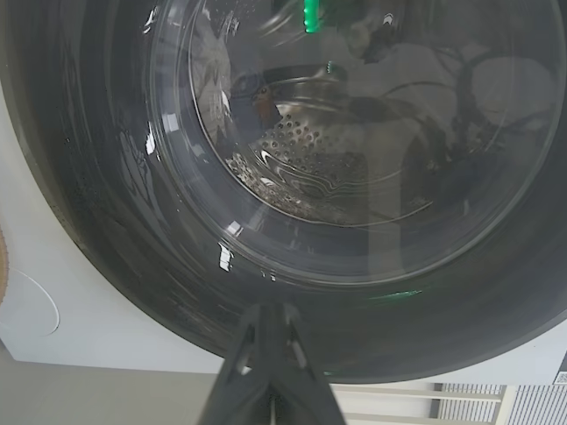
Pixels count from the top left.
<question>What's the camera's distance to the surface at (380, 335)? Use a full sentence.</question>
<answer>The surface at (380, 335) is at a depth of 36.0 centimeters.</answer>
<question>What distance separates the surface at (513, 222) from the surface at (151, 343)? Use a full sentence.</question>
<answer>The estimated distance from the surface at (151, 343) to the surface at (513, 222) is 37.2 centimeters.</answer>
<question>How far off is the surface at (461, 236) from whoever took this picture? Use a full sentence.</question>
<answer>The z-distance from the camera to the surface at (461, 236) is 34.0 centimeters.</answer>
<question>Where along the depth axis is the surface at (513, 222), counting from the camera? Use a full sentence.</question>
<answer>The surface at (513, 222) appears at a camera distance of 31.5 centimeters.</answer>
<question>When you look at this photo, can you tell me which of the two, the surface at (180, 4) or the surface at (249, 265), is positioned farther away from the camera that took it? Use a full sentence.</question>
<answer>Between the surface at (180, 4) and the surface at (249, 265), the object deeper in the scene is the surface at (249, 265).</answer>
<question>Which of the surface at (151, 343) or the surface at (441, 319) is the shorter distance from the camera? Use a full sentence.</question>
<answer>Of the surface at (441, 319) and the surface at (151, 343), the one nearer the lens is the surface at (441, 319).</answer>
